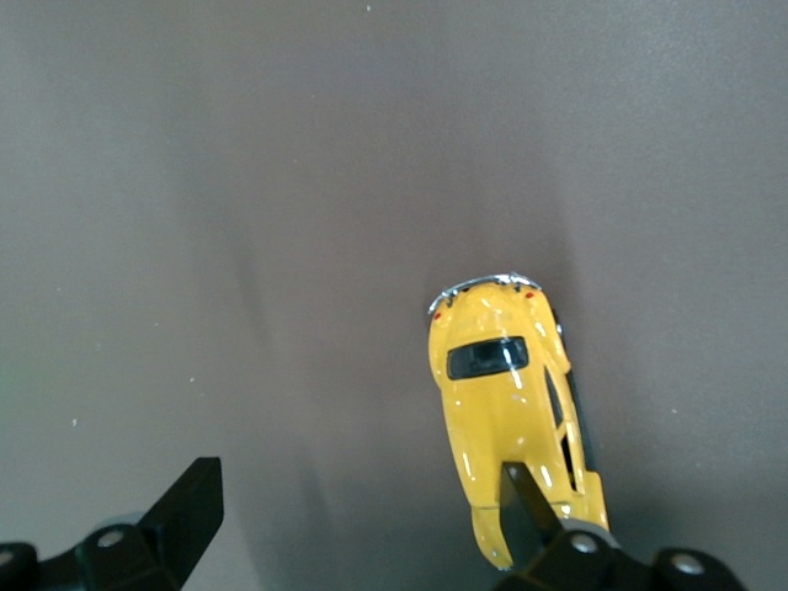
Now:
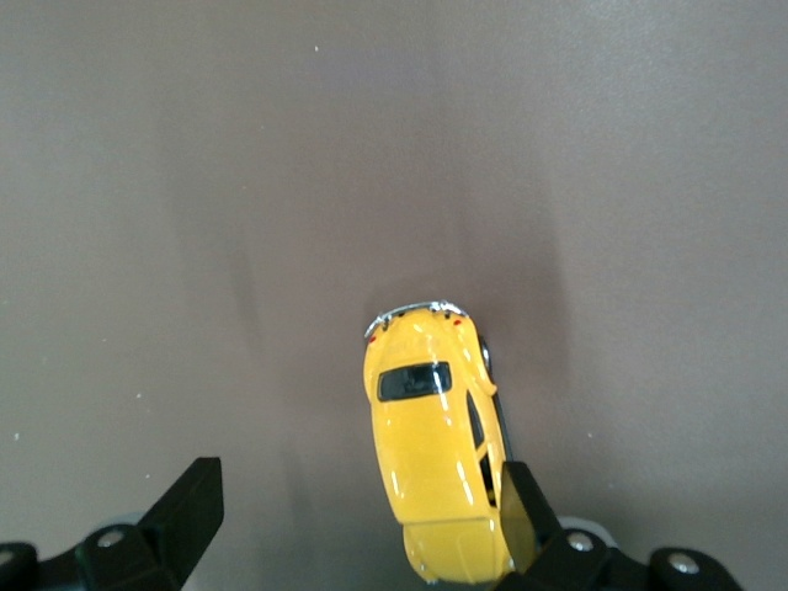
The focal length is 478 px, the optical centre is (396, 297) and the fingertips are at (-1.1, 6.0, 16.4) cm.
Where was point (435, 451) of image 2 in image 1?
[508, 431]
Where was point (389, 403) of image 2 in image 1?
[459, 381]
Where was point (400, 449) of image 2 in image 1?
[471, 430]
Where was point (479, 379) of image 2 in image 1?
[555, 355]
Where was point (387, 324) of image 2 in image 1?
[451, 299]
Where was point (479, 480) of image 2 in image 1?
[560, 462]
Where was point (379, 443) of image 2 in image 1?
[450, 424]
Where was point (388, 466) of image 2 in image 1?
[459, 447]
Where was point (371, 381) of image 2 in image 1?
[437, 359]
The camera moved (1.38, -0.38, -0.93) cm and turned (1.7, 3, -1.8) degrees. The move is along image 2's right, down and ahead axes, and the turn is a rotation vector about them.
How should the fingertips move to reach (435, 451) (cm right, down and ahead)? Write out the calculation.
Same point in image 1: (508, 431)
Lens distortion: small
Without the rotation = (508, 431) rotated by (-1.7, -3, 1.8) degrees = (478, 448)
Shift in x = 478 - 435 = 43 px
Pixels from centre = 478 - 396 = 82 px
Depth = (focal length * move right - pixels from centre * move ahead) / shift = (478 * 1.38 - 82 * (-0.93)) / 43 = (659.64 - (-76.26)) / 43 = 735.9 / 43 = 17.1 cm
Right of the camera = (x - centre x) * depth / focal length = (435 - 396) * 17.1 / 478 = 1.4 cm
Down from the camera = (y - centre y) * depth / focal length = (451 - 297) * 17.1 / 478 = 5.5 cm
Offset = (right, down, depth) - fingertips = (1.4, 5.5, 17.1) - (-1.1, 6.0, 16.4) = (2.5, -0.5, 0.7) cm
Between the fingers? maybe
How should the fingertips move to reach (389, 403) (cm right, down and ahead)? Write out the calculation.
Same point in image 1: (459, 381)
Lens distortion: small
Without the rotation = (459, 381) rotated by (-1.7, -3, 1.8) degrees = (431, 397)
Shift in x = 431 - 389 = 42 px
Pixels from centre = 431 - 396 = 35 px
Depth = (focal length * move right - pixels from centre * move ahead) / shift = (478 * 1.38 - 35 * (-0.93)) / 42 = (659.64 - (-32.55)) / 42 = 692.19 / 42 = 16.5 cm
Right of the camera = (x - centre x) * depth / focal length = (389 - 396) * 16.5 / 478 = -0.2 cm
Down from the camera = (y - centre y) * depth / focal length = (403 - 297) * 16.5 / 478 = 3.7 cm
Offset = (right, down, depth) - fingertips = (-0.2, 3.7, 16.5) - (-1.1, 6.0, 16.4) = (0.9, -2.3, 0.1) cm
Between the fingers? no
